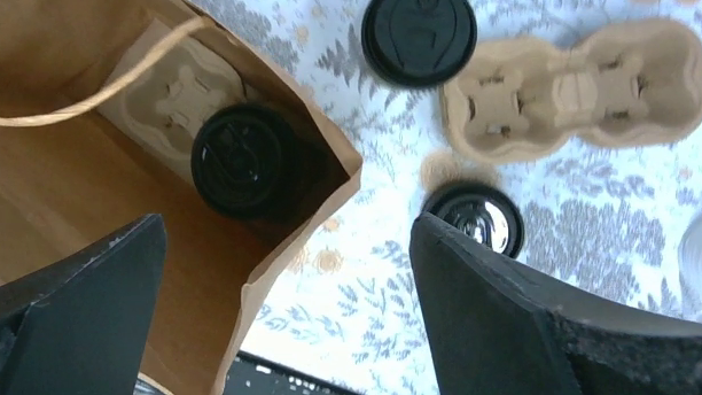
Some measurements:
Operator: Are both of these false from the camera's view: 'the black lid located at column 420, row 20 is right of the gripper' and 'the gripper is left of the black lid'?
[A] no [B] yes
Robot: [A] no
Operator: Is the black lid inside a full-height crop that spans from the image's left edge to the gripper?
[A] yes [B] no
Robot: [B] no
